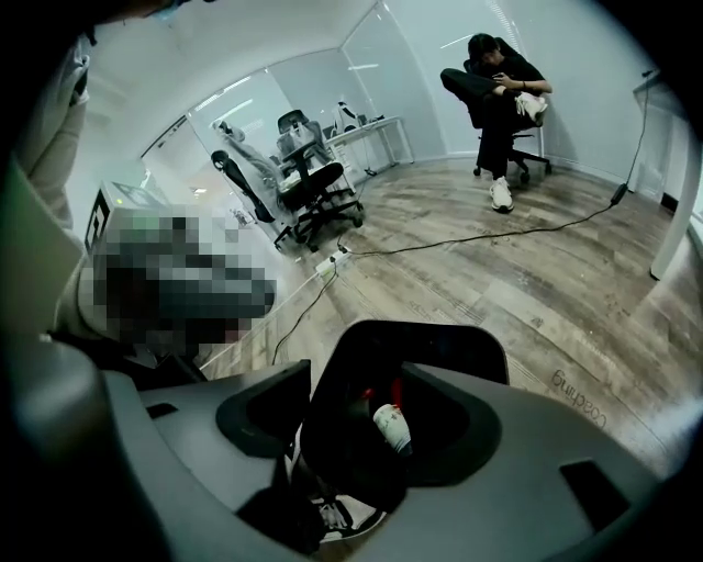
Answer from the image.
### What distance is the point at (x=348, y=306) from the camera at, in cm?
66.7 centimetres

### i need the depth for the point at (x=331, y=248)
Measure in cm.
111.8 centimetres

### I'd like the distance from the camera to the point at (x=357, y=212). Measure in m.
1.419 metres

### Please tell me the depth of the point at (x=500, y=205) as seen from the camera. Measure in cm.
61.0 centimetres

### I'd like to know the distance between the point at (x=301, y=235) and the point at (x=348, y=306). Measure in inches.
44.0 inches

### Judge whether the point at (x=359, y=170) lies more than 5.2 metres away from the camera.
No

